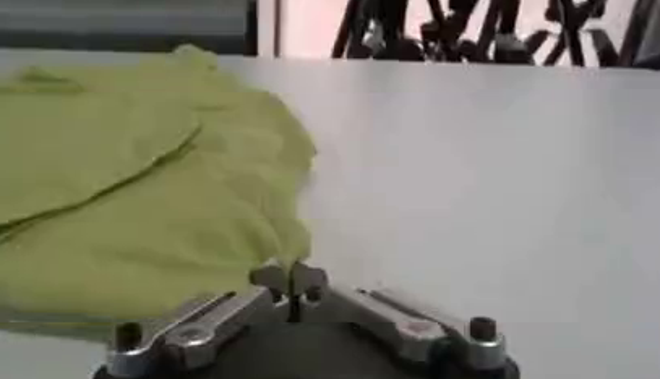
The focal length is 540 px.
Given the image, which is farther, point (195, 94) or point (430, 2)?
point (430, 2)

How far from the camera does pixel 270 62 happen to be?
0.516m

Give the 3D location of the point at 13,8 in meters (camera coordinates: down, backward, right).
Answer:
(-0.340, -0.940, -0.596)

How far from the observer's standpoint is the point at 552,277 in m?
0.262

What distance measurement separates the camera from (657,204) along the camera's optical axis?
1.074ft

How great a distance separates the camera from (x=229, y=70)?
0.491 metres

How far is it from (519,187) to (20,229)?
0.283 m

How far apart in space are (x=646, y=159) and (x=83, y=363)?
363mm

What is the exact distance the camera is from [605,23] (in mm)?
1312

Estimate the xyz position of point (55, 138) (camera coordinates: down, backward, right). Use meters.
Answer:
(-0.035, -0.351, -0.189)

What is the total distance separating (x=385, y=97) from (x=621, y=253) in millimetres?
222

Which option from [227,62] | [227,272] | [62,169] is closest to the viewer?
[227,272]

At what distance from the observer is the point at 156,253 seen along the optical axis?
0.253m

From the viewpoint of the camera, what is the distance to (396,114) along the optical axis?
0.420m

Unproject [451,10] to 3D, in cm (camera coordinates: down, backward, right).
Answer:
(-35.5, -107.6, 23.8)

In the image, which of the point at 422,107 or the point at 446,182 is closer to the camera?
the point at 446,182

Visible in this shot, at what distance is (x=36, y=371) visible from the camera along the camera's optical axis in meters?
0.189

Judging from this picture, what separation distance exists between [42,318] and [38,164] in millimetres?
143

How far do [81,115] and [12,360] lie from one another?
23.7cm

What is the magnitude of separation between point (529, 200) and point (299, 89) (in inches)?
8.43

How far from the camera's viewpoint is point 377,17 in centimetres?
103.4

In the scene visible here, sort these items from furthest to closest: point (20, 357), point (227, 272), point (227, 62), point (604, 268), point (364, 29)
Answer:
1. point (364, 29)
2. point (227, 62)
3. point (604, 268)
4. point (227, 272)
5. point (20, 357)

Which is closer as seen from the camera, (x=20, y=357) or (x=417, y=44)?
(x=20, y=357)
